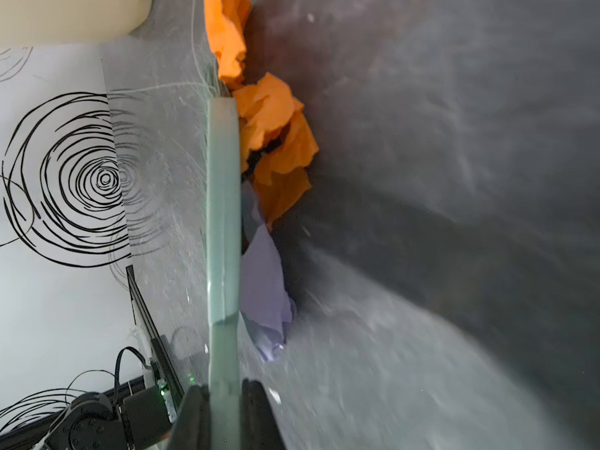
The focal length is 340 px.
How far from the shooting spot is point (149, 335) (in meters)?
0.542

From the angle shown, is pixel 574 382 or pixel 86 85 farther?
pixel 86 85

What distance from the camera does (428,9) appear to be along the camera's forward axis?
0.278 feet

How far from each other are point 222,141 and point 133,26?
225 millimetres

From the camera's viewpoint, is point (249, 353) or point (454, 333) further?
point (249, 353)

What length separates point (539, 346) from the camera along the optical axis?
0.280 feet

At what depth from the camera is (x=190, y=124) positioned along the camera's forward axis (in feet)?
0.708

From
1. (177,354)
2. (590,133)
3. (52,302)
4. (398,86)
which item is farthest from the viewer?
(52,302)

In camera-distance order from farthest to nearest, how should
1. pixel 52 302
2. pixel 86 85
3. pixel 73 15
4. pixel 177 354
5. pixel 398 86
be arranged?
1. pixel 52 302
2. pixel 86 85
3. pixel 177 354
4. pixel 73 15
5. pixel 398 86

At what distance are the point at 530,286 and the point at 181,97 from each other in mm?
210

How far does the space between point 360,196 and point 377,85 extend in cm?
3.2

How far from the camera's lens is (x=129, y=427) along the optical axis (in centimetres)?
38.3

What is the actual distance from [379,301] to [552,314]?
0.044 meters

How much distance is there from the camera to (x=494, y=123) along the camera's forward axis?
8.1 centimetres

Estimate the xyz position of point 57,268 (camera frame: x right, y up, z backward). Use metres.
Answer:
(-0.472, -0.082, -0.567)

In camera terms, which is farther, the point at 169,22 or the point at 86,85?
the point at 86,85

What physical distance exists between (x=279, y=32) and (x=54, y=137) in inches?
22.22

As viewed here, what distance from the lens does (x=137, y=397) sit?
40.8 centimetres

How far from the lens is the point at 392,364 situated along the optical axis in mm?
119

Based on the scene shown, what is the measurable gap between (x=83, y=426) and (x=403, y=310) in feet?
1.358

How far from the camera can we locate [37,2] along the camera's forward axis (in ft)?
0.573

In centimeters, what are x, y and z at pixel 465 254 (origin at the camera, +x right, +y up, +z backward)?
(3.8, -0.6, -9.2)

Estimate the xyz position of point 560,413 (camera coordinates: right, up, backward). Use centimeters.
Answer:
(5.2, -3.6, -8.5)
